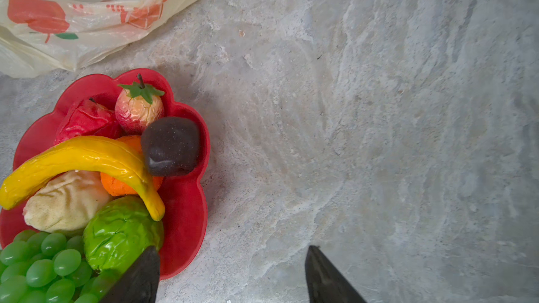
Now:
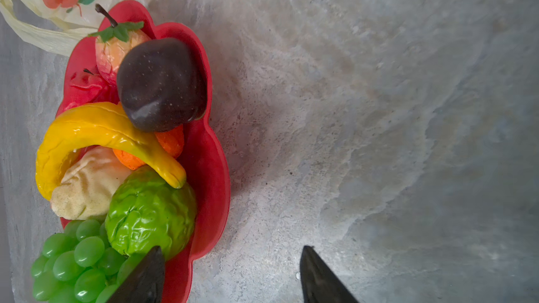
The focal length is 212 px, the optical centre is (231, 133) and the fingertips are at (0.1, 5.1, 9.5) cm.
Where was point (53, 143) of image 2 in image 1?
[60, 160]
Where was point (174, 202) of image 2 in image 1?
[152, 232]
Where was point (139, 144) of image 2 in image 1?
[142, 182]
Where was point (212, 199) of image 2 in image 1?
[178, 234]
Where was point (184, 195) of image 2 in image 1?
[158, 227]
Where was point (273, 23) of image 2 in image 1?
[248, 126]
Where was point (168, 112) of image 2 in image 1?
[177, 168]
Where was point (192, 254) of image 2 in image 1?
[162, 275]
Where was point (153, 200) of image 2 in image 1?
[138, 227]
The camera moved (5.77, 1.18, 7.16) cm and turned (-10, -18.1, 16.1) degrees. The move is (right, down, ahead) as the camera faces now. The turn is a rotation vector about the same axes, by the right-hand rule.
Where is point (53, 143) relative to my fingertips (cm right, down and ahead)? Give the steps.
In image 1: (60, 160)
Lens distortion: small
Without the rotation = (60, 160) rotated by (10, 18.1, -16.1) degrees = (158, 151)
Parallax in x = 158 − 53 = 105 px
Pixels from centre = 158 − 231 = -73 px
Depth = (focal length × move right − pixels from centre × move ahead) ÷ parallax = (212 × 5.77 − (-73) × 7.16) ÷ 105 = (1223.24 − (-522.68)) ÷ 105 = 1745.92 ÷ 105 = 16.6 cm
Right of the camera = (x − centre x) × depth ÷ focal length = (53 − 231) × 16.6 ÷ 212 = -13.9 cm
Down from the camera = (y − centre y) × depth ÷ focal length = (143 − 133) × 16.6 ÷ 212 = 0.8 cm
From the fingertips = (right, down, depth) − fingertips = (-13.9, 0.8, 16.6) − (0.1, 5.1, 9.5) = (-14.0, -4.3, 7.1) cm
Would the fingertips close on that exact spot? no
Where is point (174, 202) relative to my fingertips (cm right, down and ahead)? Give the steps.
In image 1: (152, 232)
Lens distortion: small
Without the rotation = (152, 232) rotated by (10, 18.1, -16.1) degrees = (246, 194)
Parallax in x = 246 − 174 = 72 px
Pixels from centre = 246 − 231 = 15 px
Depth = (focal length × move right − pixels from centre × move ahead) ÷ parallax = (212 × 5.77 − 15 × 7.16) ÷ 72 = (1223.24 − 107.4) ÷ 72 = 1115.84 ÷ 72 = 15.5 cm
Right of the camera ≈ -4.2 cm
Down from the camera ≈ 4.7 cm
From the fingertips = (right, down, depth) − fingertips = (-4.2, 4.7, 15.5) − (0.1, 5.1, 9.5) = (-4.3, -0.4, 6.0) cm
Would the fingertips close on that exact spot? no
